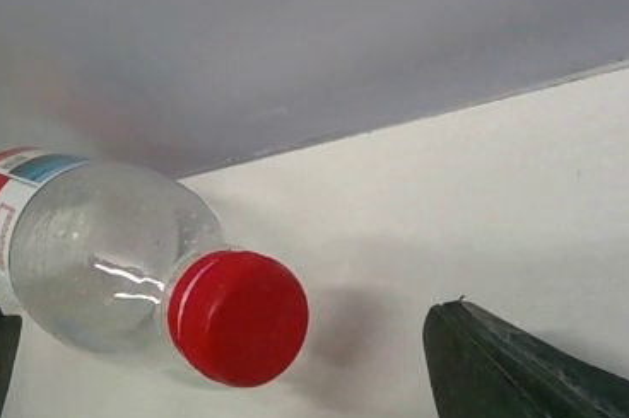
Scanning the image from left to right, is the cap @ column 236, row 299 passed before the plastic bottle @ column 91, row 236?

no

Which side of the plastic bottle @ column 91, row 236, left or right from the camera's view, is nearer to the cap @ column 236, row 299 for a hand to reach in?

right

